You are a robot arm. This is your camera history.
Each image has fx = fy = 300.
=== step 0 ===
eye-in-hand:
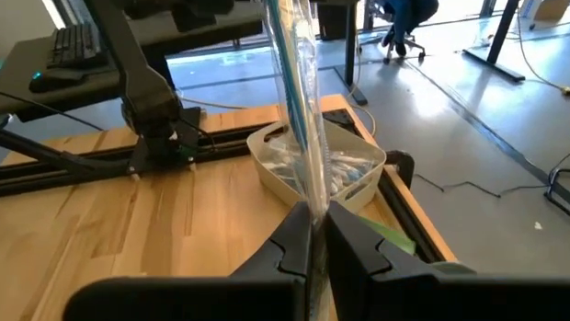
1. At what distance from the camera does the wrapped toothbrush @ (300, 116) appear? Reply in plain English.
Seen from the camera, the wrapped toothbrush @ (300, 116) lies at a depth of 0.10 m.
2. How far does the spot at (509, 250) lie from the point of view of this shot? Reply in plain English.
The spot at (509, 250) lies at roughly 1.29 m from the camera.
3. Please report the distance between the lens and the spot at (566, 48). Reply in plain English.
Relative to the camera, the spot at (566, 48) sits at a depth of 2.86 m.
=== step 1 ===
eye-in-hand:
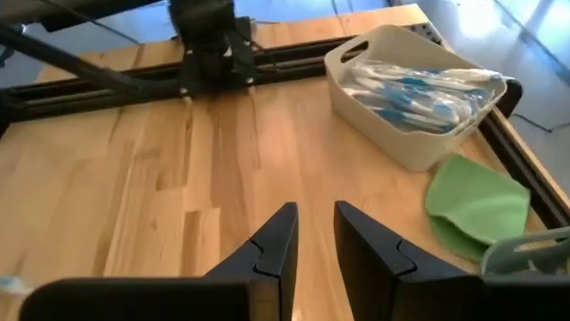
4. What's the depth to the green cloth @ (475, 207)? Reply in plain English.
The camera sees the green cloth @ (475, 207) at a depth of 0.32 m.
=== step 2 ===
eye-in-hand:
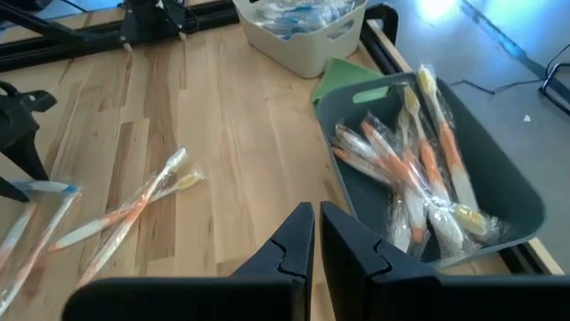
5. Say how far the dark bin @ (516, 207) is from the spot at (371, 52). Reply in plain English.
In the real scene, the dark bin @ (516, 207) and the spot at (371, 52) are separated by 0.33 m, point to point.
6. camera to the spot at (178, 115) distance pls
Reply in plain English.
The spot at (178, 115) appears at a camera distance of 0.45 m.
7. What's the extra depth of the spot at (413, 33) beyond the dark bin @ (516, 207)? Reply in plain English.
Measured from the camera, the spot at (413, 33) sits behind the dark bin @ (516, 207) by 1.73 m.
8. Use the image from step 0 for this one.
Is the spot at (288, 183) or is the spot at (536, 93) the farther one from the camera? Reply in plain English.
Of the spot at (288, 183) and the spot at (536, 93), the more distant from the viewpoint is the spot at (536, 93).
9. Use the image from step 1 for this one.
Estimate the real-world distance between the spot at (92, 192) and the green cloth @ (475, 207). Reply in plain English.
In the real scene, the spot at (92, 192) and the green cloth @ (475, 207) are separated by 0.47 m, point to point.
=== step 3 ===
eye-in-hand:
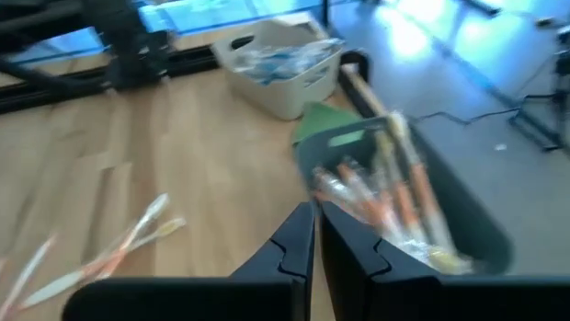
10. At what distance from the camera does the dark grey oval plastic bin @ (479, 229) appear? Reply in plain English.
By my estimate, the dark grey oval plastic bin @ (479, 229) is 0.26 m from the camera.
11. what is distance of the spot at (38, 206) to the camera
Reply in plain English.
The range from the camera to the spot at (38, 206) is 0.41 m.
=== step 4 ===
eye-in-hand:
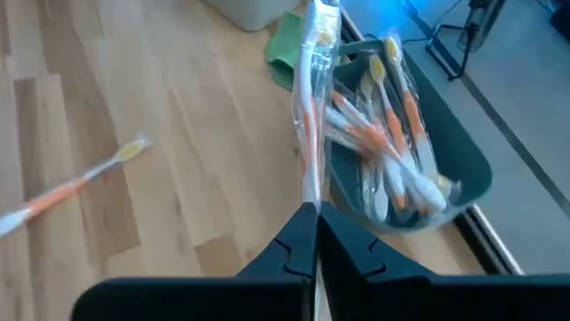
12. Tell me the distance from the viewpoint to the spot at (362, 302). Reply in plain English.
The scene depth at the spot at (362, 302) is 0.06 m.
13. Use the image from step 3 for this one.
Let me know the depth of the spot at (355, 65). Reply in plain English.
The range from the camera to the spot at (355, 65) is 0.55 m.
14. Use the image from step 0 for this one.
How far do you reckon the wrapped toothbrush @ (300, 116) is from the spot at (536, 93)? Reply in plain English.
The distance separating the wrapped toothbrush @ (300, 116) and the spot at (536, 93) is roughly 3.01 m.
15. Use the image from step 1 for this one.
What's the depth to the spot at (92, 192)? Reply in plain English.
The depth of the spot at (92, 192) is 0.40 m.
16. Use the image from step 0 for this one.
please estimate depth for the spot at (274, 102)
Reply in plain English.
Along the camera's viewing axis, the spot at (274, 102) is 2.49 m out.
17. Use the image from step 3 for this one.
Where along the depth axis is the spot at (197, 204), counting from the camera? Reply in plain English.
The estimated depth of the spot at (197, 204) from the camera is 0.39 m.
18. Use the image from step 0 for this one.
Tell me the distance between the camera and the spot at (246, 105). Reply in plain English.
Along the camera's viewing axis, the spot at (246, 105) is 2.49 m out.
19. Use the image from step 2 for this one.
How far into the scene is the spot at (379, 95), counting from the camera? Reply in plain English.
Seen from the camera, the spot at (379, 95) lies at a depth of 0.34 m.
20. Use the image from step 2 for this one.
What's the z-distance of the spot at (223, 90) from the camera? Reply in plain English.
Measured from the camera, the spot at (223, 90) is 0.47 m away.
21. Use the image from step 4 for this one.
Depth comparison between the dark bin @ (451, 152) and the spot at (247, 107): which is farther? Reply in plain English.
Ranking the dark bin @ (451, 152) and the spot at (247, 107) by depth, the farther comes out as the spot at (247, 107).
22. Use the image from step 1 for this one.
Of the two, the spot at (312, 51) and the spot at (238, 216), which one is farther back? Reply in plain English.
Of the two, the spot at (312, 51) and the spot at (238, 216), the farther is the spot at (312, 51).
